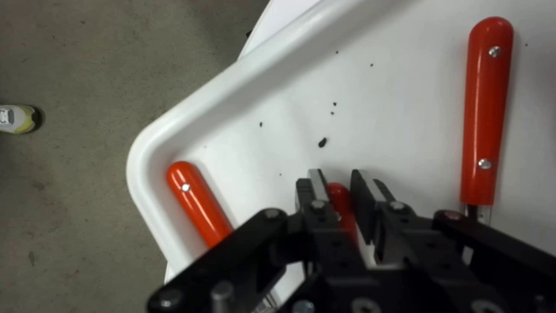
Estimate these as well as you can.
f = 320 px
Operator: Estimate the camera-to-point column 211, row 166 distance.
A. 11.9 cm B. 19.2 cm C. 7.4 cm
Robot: B.
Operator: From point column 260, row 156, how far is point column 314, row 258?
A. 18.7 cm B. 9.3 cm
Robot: B.
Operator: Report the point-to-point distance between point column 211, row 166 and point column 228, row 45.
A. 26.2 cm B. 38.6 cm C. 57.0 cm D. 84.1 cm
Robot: D.
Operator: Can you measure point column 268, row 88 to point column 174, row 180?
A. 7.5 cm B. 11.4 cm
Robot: A.
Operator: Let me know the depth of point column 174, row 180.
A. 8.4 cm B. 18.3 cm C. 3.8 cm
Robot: B.
